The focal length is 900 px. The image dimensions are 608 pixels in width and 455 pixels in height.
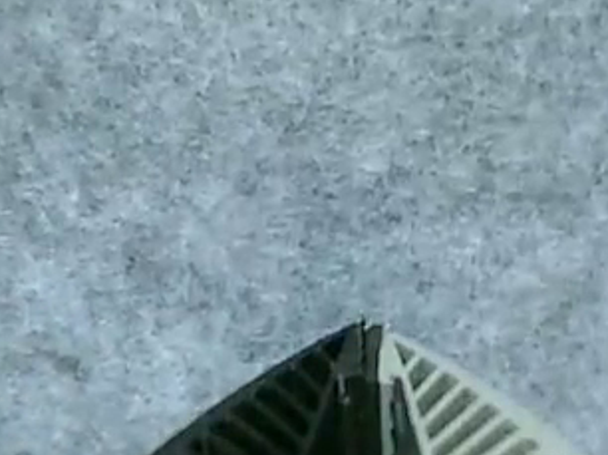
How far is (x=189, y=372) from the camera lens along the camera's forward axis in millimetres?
148

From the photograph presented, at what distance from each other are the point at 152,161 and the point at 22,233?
0.079 feet

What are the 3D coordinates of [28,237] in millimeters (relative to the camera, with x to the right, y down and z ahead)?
(-44, 1, 150)

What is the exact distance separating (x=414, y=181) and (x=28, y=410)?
0.073 meters

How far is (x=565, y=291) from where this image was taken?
5.34 inches

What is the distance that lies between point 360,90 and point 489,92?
0.066 feet

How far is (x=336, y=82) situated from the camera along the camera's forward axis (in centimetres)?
13.9

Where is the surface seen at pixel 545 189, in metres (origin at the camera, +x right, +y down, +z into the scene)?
(0.037, -0.006, 0.135)

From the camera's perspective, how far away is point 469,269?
5.43 inches

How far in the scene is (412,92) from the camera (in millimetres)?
138

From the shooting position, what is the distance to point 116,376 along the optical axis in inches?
5.90

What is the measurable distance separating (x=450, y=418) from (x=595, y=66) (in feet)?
0.192

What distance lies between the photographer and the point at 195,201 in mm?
145

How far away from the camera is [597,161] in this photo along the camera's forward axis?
13.4cm

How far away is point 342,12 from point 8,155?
0.190ft

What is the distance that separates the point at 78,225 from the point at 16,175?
0.013 metres

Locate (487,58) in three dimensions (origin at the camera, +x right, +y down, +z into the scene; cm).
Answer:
(2.8, -2.6, 13.5)

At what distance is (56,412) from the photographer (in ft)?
0.498
